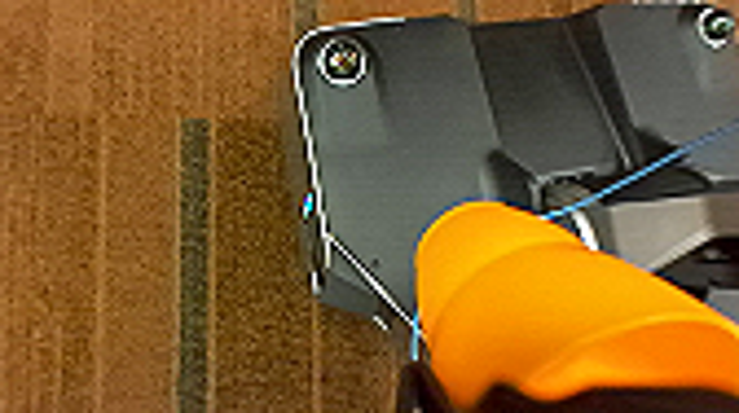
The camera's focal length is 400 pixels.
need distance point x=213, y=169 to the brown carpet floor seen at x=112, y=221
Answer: about 179 mm
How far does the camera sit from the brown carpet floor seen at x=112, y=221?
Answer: about 648 mm
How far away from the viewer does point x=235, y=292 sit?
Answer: about 661 mm
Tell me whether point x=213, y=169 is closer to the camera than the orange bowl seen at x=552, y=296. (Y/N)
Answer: N
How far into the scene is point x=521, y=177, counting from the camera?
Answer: about 435 mm
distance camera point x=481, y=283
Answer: about 135 mm
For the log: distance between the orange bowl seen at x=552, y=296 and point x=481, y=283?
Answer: about 28 mm
